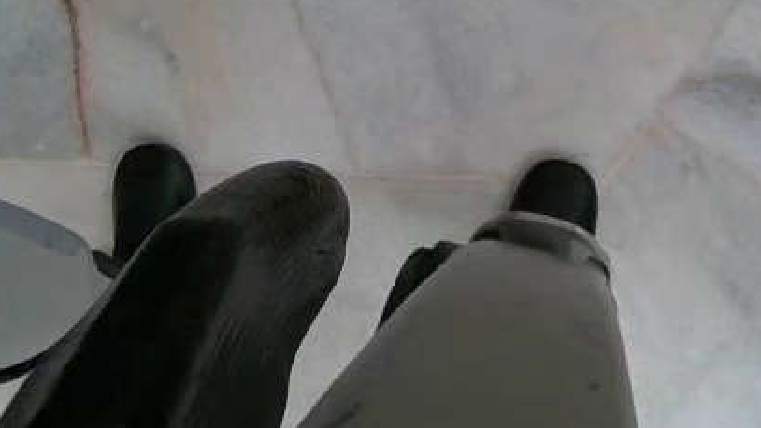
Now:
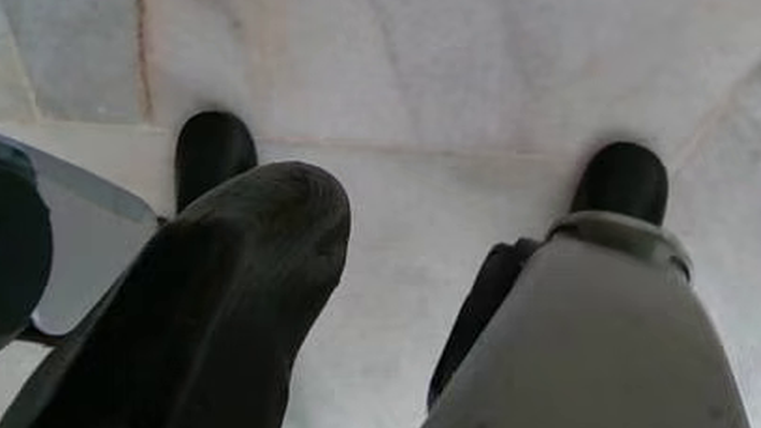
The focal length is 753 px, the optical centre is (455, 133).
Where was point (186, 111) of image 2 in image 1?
[123, 144]
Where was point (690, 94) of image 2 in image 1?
[618, 110]
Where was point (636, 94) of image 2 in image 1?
[565, 112]
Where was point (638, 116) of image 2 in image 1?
[568, 134]
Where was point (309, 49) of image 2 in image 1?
[243, 79]
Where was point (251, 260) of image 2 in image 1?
on the gripper
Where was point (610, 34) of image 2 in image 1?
[537, 54]
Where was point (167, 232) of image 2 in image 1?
on the gripper
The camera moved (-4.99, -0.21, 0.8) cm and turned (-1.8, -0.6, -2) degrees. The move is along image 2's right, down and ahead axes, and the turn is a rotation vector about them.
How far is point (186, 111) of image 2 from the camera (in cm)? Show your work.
Same point in image 1: (123, 144)
Lens distortion: small
With the camera's turn undone = (123, 144) rotated by (1.8, 0.6, 2) degrees = (133, 109)
Disparity in x = 133 - 186 = -53 px
Pixels from centre = 133 - 455 = -322 px
Depth = (focal length * move right - pixels from centre * move ahead) / disparity = (753 * (-4.99) - (-322) * 0.8) / (-53) = (-3757.47 - (-257.6)) / (-53) = -3499.87 / (-53) = 66.0 cm
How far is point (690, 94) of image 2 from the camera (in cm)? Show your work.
Same point in image 1: (618, 110)
Lens distortion: small
With the camera's turn undone = (618, 110) rotated by (1.8, 0.6, 2) degrees = (628, 92)
Disparity in x = 628 - 690 = -62 px
Pixels from centre = 628 - 455 = 173 px
Depth = (focal length * move right - pixels from centre * move ahead) / disparity = (753 * (-4.99) - 173 * 0.8) / (-62) = (-3757.47 - 138.4) / (-62) = -3895.87 / (-62) = 62.8 cm
